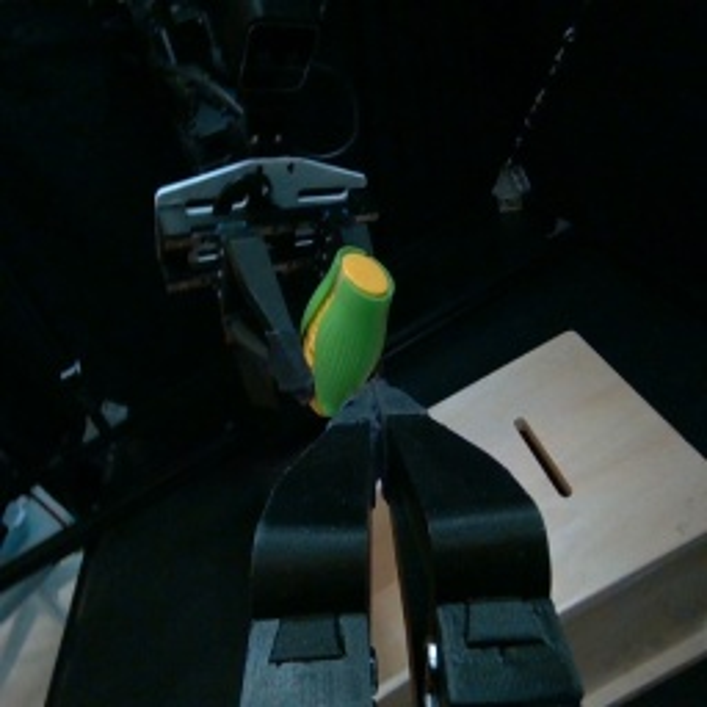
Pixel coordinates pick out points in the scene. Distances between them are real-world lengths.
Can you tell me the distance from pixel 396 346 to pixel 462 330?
0.284 feet

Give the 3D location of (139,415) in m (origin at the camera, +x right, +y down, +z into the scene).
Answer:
(-0.353, 0.076, 0.713)

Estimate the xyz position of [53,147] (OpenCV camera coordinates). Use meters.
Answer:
(-0.404, -0.209, 0.579)

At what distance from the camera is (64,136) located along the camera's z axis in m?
0.578

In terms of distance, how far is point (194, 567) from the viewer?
468 millimetres

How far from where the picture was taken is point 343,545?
72 millimetres

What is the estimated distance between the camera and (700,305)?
43.2 cm

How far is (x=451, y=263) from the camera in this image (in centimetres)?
67.7

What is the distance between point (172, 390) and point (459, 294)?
0.481 meters

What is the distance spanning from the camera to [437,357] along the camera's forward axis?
0.540 metres

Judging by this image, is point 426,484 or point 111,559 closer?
point 426,484

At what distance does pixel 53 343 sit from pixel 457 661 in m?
0.755

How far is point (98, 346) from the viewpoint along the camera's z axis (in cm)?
68.2

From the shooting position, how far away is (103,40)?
0.553 m

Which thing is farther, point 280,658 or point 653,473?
point 653,473

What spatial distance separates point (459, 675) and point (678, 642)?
0.284 metres

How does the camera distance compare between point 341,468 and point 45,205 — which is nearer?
point 341,468

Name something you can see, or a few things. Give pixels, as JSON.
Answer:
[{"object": "corn husk", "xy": [346, 327]}]
